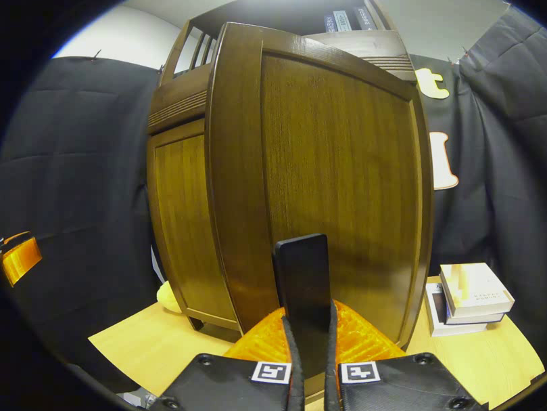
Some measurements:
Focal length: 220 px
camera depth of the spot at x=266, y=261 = 15.6 cm
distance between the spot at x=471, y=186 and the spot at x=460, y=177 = 8.4 cm
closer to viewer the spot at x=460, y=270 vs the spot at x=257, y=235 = the spot at x=257, y=235
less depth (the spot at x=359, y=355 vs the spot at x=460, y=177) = the spot at x=359, y=355
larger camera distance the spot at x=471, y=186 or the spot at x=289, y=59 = the spot at x=471, y=186
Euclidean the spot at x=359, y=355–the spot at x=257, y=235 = 10.9 cm
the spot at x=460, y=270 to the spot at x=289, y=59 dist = 76.8 cm
